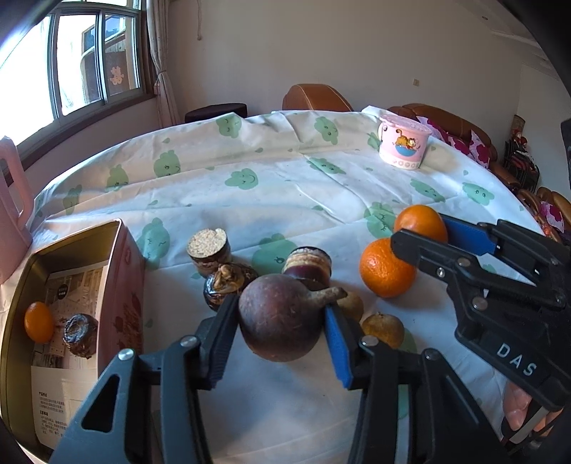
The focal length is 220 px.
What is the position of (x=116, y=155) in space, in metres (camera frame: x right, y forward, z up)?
(-0.273, 0.269, 0.149)

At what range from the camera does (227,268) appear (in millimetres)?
139

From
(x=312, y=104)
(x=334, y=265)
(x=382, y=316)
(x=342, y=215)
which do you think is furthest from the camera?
(x=312, y=104)

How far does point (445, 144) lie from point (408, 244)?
424mm

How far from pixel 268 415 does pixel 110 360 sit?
92mm

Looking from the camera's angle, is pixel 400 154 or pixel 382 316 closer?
pixel 382 316

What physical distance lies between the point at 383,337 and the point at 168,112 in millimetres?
2346

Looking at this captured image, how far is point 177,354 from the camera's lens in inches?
2.60

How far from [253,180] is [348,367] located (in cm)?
25.5

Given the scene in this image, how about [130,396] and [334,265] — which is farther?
[334,265]

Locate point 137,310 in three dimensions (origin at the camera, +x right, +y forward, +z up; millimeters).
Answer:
(-105, 132, -49)

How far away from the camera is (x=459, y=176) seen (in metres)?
0.284

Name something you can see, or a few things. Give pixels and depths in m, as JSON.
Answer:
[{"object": "pink tin box", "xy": [121, 285], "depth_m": 0.119}]

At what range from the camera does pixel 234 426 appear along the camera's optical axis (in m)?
0.088

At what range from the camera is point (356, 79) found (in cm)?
177.7

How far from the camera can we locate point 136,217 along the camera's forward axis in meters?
0.214

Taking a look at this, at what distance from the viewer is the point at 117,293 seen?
11.1cm

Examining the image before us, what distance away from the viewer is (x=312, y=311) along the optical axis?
100mm
